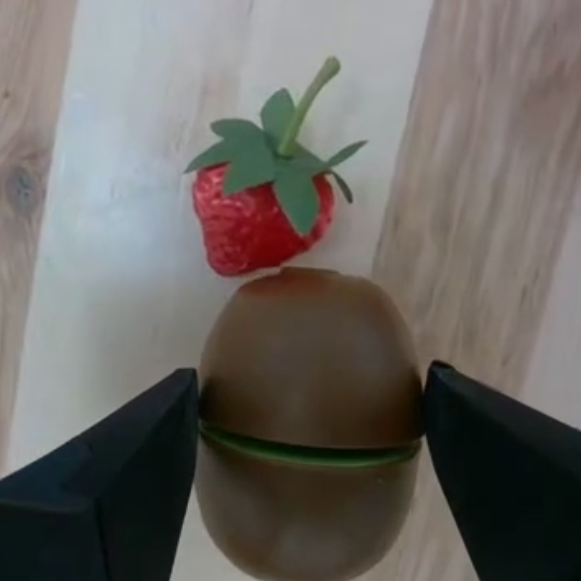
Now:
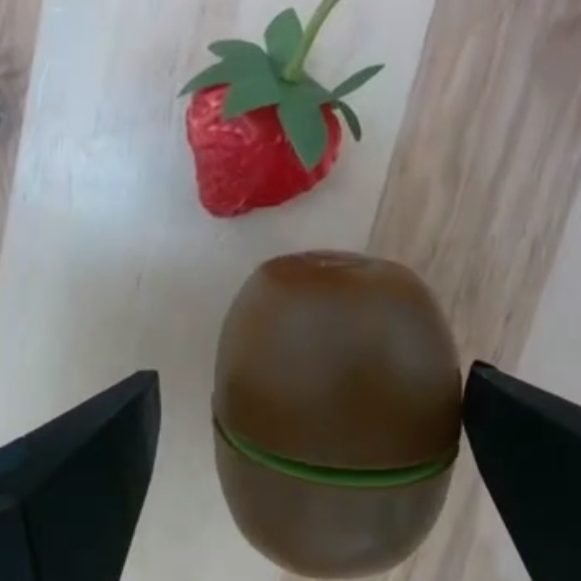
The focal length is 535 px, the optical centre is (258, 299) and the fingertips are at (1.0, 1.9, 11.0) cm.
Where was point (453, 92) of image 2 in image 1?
[438, 154]
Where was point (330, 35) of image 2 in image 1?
[320, 110]
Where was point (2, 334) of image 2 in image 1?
[29, 389]
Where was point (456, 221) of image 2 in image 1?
[450, 268]
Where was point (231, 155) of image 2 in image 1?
[233, 225]
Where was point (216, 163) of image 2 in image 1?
[220, 232]
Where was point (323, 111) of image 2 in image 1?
[315, 182]
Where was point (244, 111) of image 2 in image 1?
[242, 187]
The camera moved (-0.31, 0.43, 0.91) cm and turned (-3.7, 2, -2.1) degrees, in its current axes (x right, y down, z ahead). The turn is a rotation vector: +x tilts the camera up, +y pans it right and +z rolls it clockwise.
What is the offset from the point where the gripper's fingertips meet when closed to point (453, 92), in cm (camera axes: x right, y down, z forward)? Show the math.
In image 1: (438, 154)
Lens distortion: small
With the camera's turn undone = (438, 154) rotated by (3.7, -2, 2.1) degrees = (427, 125)
Parallax in y = 125 - 92 = 33 px
Pixels from centre = 125 - 299 = -174 px
Depth = (focal length · move down - pixels from centre · move ahead) / parallax = (535 · 0.43 - (-174) · 0.91) / 33 = (230.05 - (-158.34)) / 33 = 388.39 / 33 = 11.8 cm
Right of the camera = (x - centre x) · depth / focal length = (453 - 258) · 11.8 / 535 = 4.3 cm
Down from the camera = (y - centre y) · depth / focal length = (92 - 299) · 11.8 / 535 = -4.6 cm
Offset = (right, down, depth) - fingertips = (4.3, -4.6, 11.8) - (1.0, 1.9, 11.0) = (3.3, -6.5, 0.8) cm
Between the fingers? no
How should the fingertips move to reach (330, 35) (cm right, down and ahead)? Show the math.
In image 1: (320, 110)
Lens distortion: small
With the camera's turn undone = (320, 110) rotated by (3.7, -2, 2.1) degrees = (310, 73)
Parallax in y = 73 - 35 = 38 px
Pixels from centre = 73 - 299 = -226 px
Depth = (focal length · move down - pixels from centre · move ahead) / parallax = (535 · 0.43 - (-226) · 0.91) / 38 = (230.05 - (-205.66)) / 38 = 435.71 / 38 = 11.5 cm
Right of the camera = (x - centre x) · depth / focal length = (330 - 258) · 11.5 / 535 = 1.5 cm
Down from the camera = (y - centre y) · depth / focal length = (35 - 299) · 11.5 / 535 = -5.7 cm
Offset = (right, down, depth) - fingertips = (1.5, -5.7, 11.5) - (1.0, 1.9, 11.0) = (0.5, -7.6, 0.5) cm
Between the fingers? no
